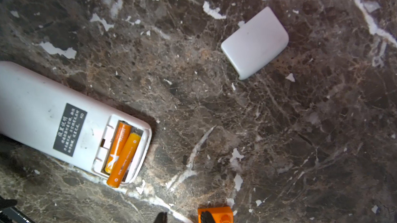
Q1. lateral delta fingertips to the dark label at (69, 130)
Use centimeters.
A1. left 8.8

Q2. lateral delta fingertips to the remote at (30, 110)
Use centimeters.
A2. left 11.7

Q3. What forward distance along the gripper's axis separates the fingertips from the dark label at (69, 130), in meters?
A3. 0.052

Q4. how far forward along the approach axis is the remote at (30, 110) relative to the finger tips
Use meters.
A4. 0.057

